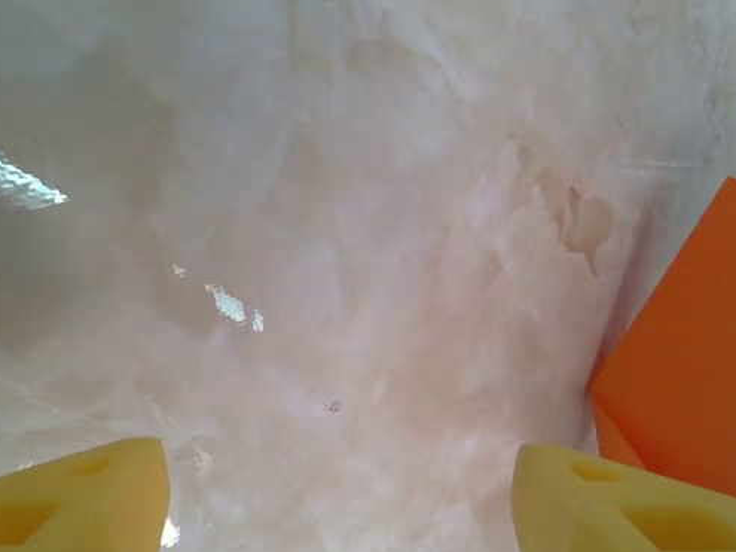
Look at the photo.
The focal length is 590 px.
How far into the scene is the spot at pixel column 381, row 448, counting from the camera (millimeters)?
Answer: 185 mm
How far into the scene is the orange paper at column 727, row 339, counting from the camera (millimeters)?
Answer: 216 mm
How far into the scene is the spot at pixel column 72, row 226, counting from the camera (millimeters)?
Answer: 111 mm
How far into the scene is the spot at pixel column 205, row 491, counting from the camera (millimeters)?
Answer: 146 mm
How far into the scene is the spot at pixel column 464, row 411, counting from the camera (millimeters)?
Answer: 208 mm
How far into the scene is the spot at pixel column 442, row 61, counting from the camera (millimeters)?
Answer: 162 mm
